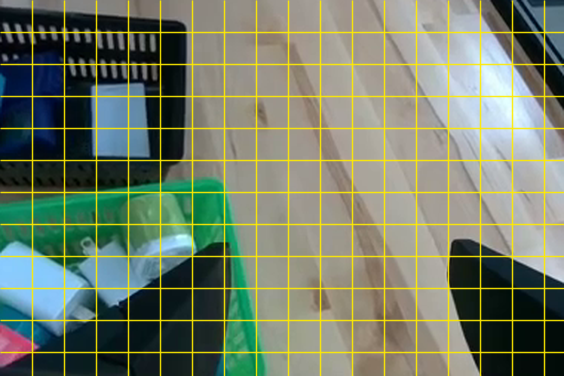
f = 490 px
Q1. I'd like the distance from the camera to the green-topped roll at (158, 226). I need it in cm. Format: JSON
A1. {"result_cm": 24}

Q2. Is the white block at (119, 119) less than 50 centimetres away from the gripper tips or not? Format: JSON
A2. {"result": true}

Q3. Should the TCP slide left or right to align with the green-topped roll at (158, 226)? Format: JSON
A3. {"result": "left"}

